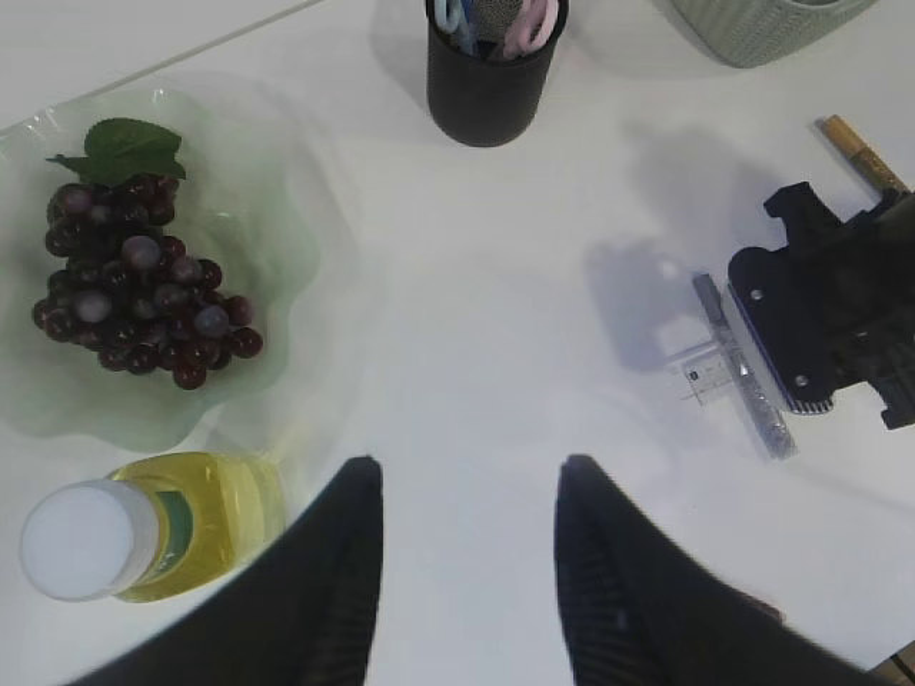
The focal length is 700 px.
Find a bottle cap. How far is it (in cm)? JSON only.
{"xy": [90, 536], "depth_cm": 23.9}
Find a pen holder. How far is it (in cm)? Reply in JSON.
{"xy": [483, 100], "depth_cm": 44.2}
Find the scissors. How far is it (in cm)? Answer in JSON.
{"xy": [525, 39], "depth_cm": 40.4}
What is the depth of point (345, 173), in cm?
49.3
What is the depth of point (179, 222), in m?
0.470
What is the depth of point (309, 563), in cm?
8.4
